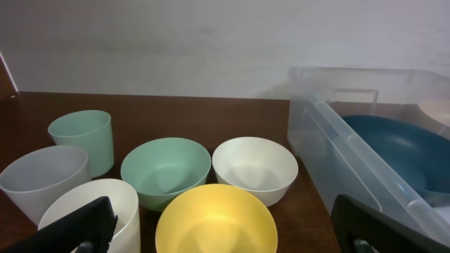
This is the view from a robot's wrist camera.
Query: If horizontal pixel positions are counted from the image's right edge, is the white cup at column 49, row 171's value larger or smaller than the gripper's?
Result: larger
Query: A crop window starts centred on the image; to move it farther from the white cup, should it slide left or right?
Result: right
